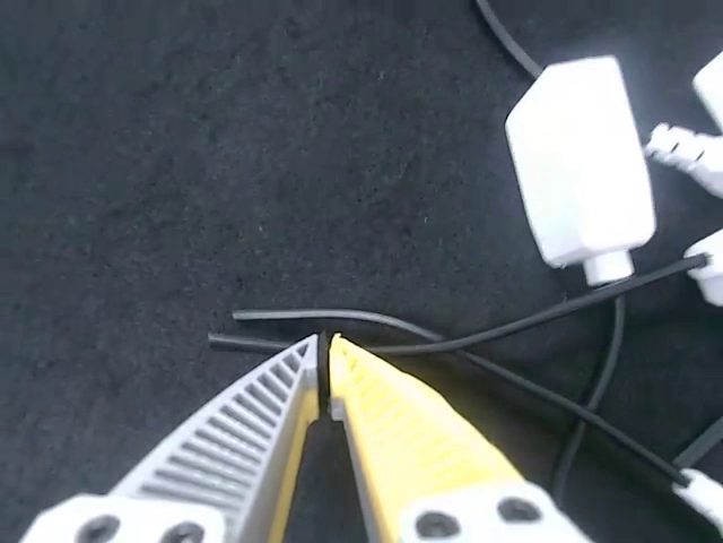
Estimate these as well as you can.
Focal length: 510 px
Depth ordering question: the point at (180, 470) in front of the bench located at (170, 147) relative to the camera? (Y/N)
Y
Depth ordering question: the point at (454, 523) in front of the point at (226, 282) relative to the camera? (Y/N)
Y
What's the camera's distance to the point at (270, 103)?
around 157 millimetres
